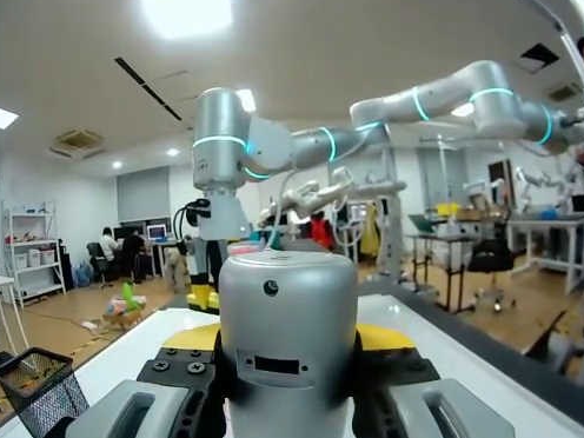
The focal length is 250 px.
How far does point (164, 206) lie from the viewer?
4742mm

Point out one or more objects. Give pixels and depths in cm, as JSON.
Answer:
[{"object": "probe", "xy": [287, 365], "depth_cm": 6.9}]

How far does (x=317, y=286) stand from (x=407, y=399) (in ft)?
0.143

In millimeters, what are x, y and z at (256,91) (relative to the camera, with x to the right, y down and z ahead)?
(-461, -1636, 2876)

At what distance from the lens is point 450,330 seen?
0.333 m

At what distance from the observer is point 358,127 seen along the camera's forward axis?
0.671 meters

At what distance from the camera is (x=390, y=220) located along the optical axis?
7.077 feet

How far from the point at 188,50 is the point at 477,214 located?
444.6cm

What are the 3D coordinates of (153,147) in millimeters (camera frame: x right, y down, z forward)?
(-2567, -1323, 3992)

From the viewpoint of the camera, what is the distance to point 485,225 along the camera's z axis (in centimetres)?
347.6

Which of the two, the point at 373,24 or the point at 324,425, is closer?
the point at 324,425

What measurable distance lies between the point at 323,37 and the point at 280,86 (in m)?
1.020

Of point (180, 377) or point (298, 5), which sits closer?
point (180, 377)

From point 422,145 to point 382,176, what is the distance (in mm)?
3202

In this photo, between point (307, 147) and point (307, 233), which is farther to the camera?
point (307, 233)

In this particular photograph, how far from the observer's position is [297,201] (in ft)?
5.445

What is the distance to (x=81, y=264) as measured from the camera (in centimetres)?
365.8

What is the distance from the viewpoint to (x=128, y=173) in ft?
15.322
